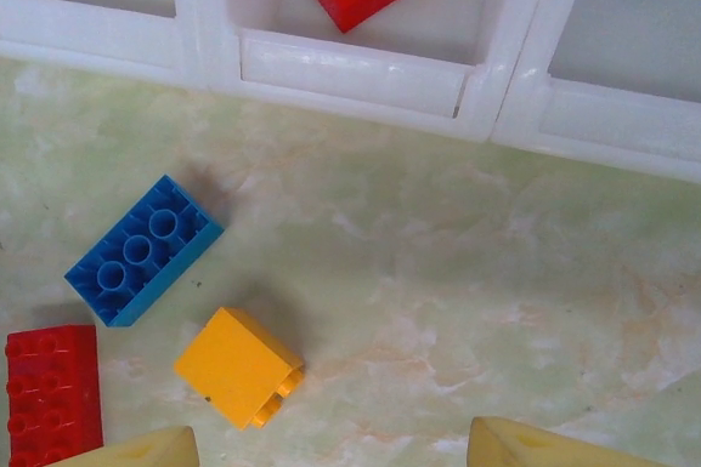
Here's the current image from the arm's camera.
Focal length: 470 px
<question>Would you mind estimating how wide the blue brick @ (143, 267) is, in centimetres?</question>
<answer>3.7 cm</answer>
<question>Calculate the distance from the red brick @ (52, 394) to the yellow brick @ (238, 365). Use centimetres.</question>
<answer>8.9 cm</answer>
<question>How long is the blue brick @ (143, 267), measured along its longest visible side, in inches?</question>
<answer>2.6 in</answer>
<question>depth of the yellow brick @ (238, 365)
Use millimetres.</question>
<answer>186 mm</answer>
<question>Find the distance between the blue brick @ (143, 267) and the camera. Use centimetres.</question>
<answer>20.8 cm</answer>
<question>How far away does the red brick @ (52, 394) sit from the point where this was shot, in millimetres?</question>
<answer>205 mm</answer>
